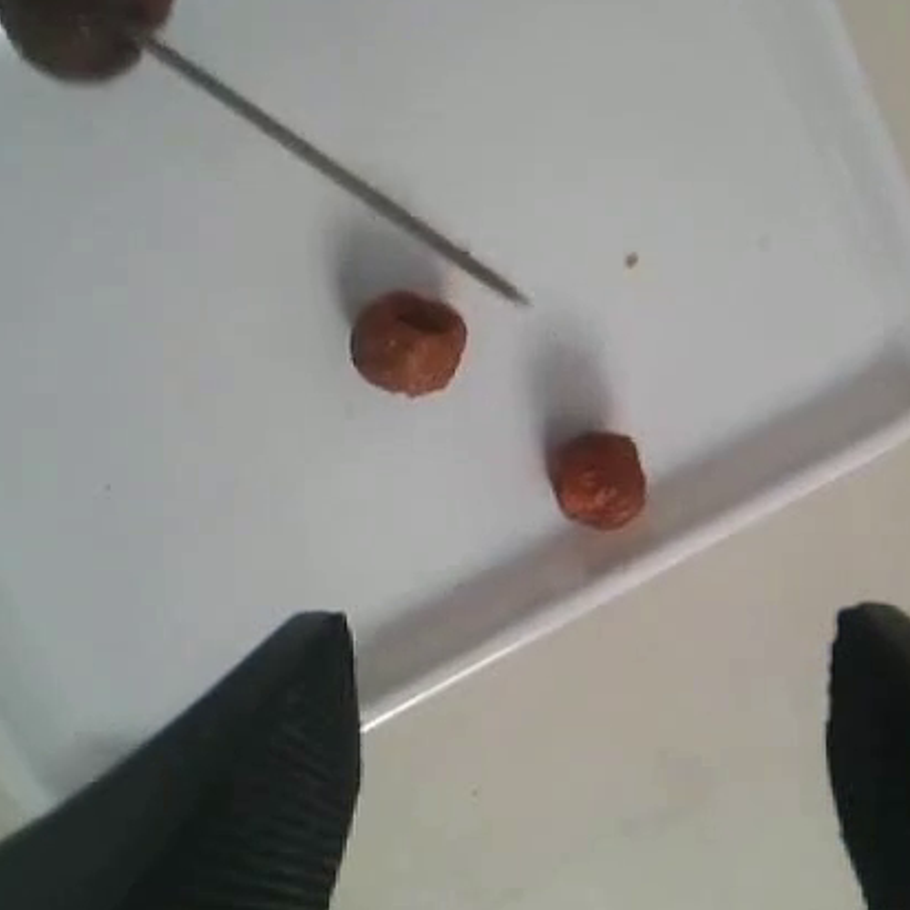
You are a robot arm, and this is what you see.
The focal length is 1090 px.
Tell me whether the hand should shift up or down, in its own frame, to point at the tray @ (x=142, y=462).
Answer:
Down
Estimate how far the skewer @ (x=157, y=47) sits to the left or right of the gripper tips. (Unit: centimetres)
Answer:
Left by 9 centimetres
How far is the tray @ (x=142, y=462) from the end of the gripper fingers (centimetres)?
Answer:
17 centimetres
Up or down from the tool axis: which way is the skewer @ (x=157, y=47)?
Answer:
Up
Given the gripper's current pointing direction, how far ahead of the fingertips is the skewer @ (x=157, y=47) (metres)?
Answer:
0.15 metres
